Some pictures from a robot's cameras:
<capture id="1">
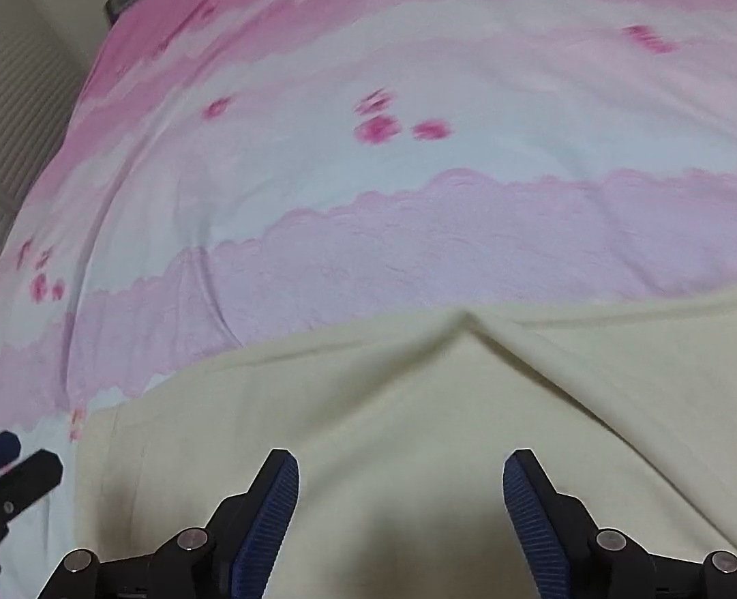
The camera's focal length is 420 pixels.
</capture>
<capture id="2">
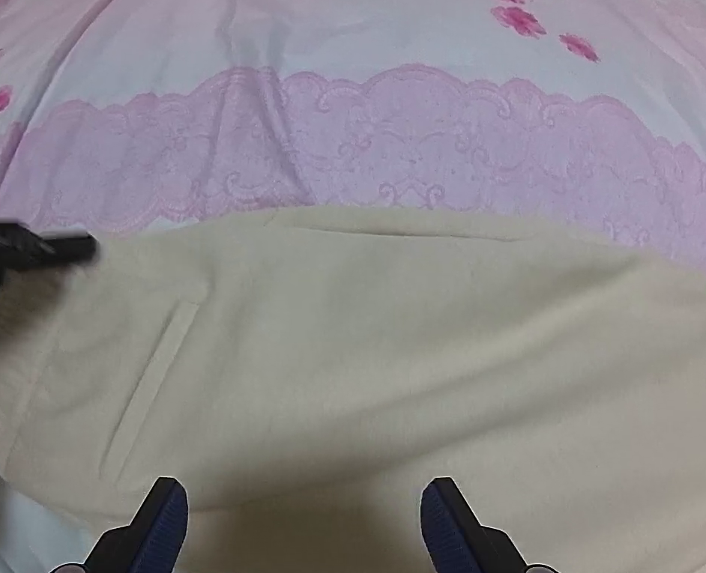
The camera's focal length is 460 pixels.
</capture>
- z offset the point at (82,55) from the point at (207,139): 4.6 cm
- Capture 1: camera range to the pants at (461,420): 25.1 cm
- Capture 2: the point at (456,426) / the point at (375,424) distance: 4.1 cm
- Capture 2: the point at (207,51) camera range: 32.2 cm
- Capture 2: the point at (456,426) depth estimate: 22.0 cm
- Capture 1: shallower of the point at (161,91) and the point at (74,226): The point at (74,226)
